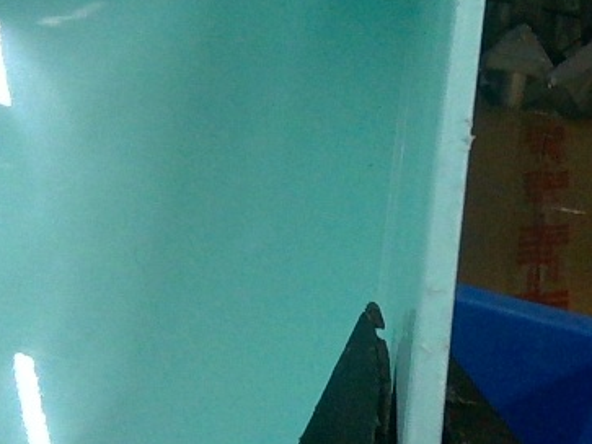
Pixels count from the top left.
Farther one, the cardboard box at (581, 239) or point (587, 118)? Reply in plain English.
Checking the cardboard box at (581, 239) against point (587, 118), the farther from the camera turns out to be point (587, 118).
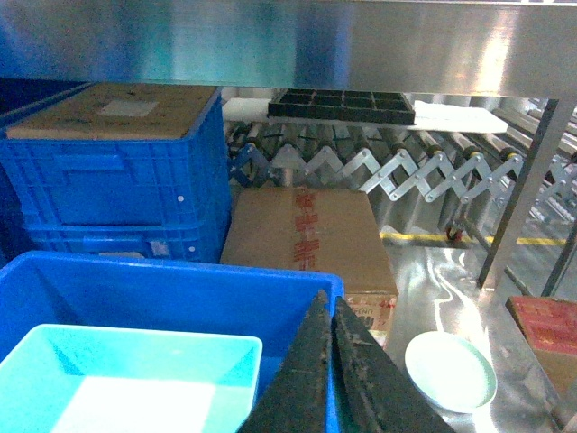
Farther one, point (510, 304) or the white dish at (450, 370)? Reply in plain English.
Checking point (510, 304) against the white dish at (450, 370), the farther from the camera turns out to be point (510, 304).
